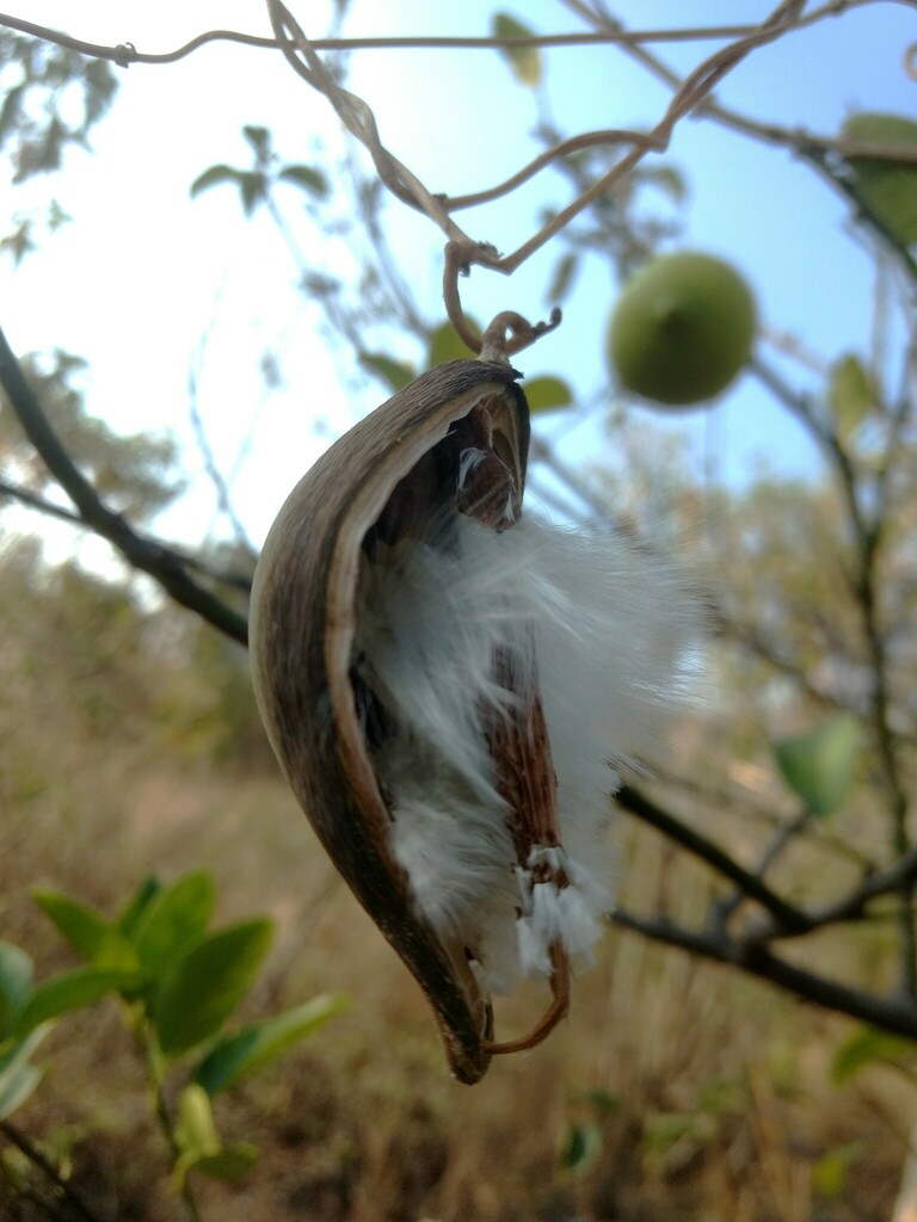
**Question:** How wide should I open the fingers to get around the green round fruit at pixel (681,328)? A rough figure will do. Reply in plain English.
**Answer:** I'd say 39 mm.

